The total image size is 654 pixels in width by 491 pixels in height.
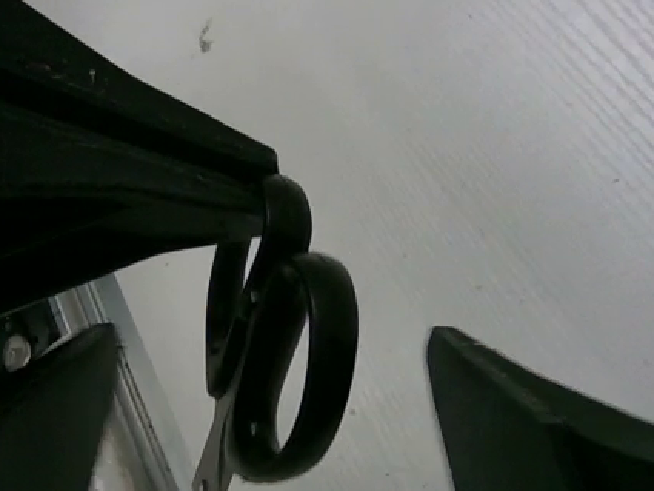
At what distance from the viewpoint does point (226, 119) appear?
0.37m

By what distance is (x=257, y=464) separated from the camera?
0.399 feet

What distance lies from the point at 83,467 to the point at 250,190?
0.220 ft

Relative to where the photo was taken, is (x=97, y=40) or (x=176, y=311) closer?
(x=176, y=311)

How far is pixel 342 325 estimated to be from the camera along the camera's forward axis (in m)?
0.10

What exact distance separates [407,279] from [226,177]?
186 millimetres

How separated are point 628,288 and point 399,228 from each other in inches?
4.14

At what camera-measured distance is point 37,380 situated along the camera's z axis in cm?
9.9

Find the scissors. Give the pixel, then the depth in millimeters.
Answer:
(334, 333), 104 millimeters

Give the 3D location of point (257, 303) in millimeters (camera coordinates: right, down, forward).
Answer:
(-15, 12, 126)

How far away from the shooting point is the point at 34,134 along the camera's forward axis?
0.317 feet

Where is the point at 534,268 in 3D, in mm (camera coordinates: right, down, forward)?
(93, 10, 282)

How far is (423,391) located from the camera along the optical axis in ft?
0.97

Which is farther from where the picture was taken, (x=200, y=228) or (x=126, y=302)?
(x=126, y=302)

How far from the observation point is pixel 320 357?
0.10m

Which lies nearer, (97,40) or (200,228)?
(200,228)

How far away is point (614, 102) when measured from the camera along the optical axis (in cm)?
27.8

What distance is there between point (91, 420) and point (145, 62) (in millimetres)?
342
